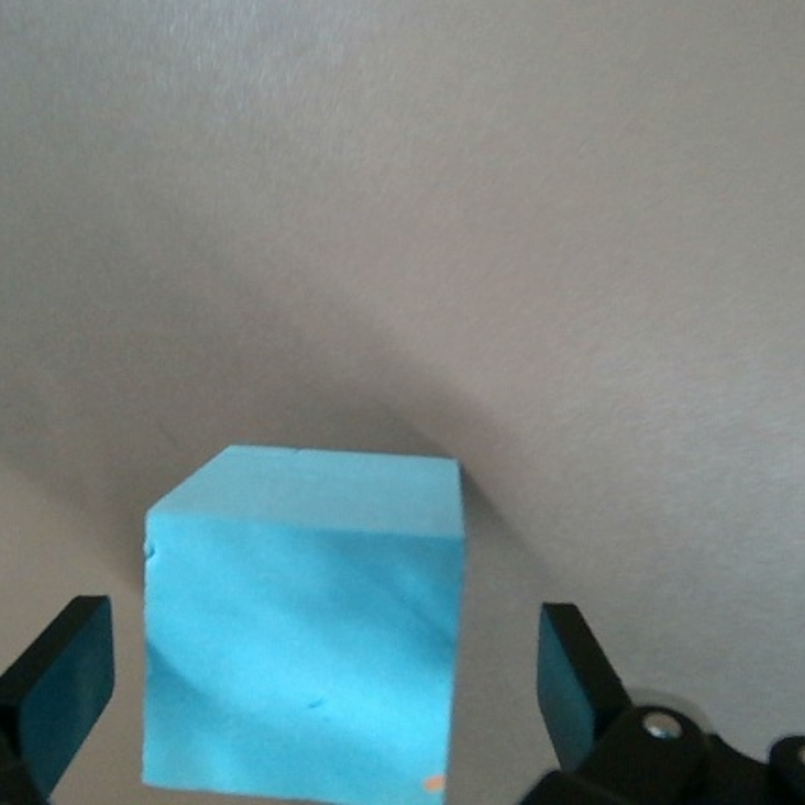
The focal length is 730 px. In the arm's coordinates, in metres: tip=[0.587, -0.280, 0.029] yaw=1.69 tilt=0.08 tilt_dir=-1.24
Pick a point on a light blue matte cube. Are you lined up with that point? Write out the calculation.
Light blue matte cube: at (300, 616)
Going straight down, the gripper lands at: (327, 638)
Offset right in the image ≈ -0.001 m
Offset up in the image ≈ 0.016 m
Image right, in the arm's axes = (cos(yaw), sin(yaw)) = (cos(1.69), sin(1.69)) = (-0.119, 0.993)
Image up, in the arm's axes = (-sin(yaw), cos(yaw)) = (-0.993, -0.119)
Move = offset right × image right + offset up × image up = -0.001 × (-0.119, 0.993) + 0.016 × (-0.993, -0.119) = (-0.016, -0.003) m
Goal = tip + move = (0.587, -0.280) + (-0.016, -0.003) = (0.571, -0.283) m
Length of the move = √((-0.016)² + (-0.003)²) = 0.016 m
Lined up (within 0.02 m)? 0.016 < 0.02, so yes
